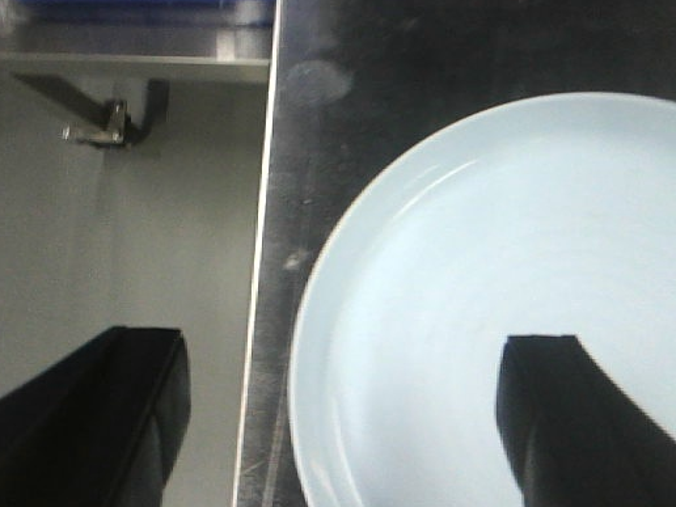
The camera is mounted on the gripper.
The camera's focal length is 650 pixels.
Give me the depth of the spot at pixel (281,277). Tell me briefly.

I'd say 8.9 in.

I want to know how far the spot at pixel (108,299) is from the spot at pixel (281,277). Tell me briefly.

~39.2 in

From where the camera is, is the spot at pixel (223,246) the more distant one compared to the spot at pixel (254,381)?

Yep.

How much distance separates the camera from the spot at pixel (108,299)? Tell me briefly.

45.0 in from the camera.

